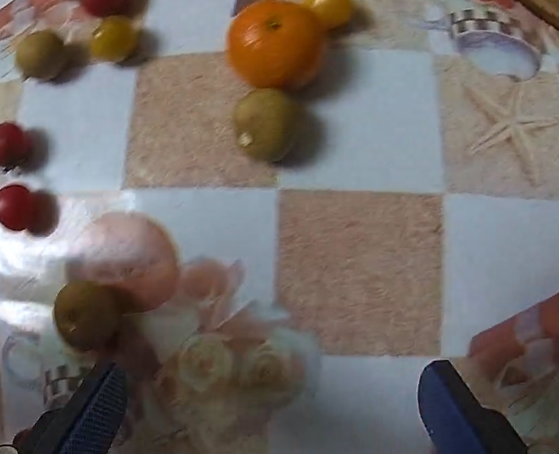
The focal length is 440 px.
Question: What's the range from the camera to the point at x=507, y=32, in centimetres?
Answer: The camera is 17.2 cm from the point at x=507, y=32.

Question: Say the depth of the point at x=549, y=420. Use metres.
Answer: About 0.148 m from the camera.

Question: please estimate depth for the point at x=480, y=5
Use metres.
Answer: The point at x=480, y=5 sits about 0.175 m away.

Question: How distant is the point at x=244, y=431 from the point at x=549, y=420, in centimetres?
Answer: It's about 13.2 cm.

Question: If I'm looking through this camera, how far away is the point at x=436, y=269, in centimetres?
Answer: The camera is 16.1 cm from the point at x=436, y=269.

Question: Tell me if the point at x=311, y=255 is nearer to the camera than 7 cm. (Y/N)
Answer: N

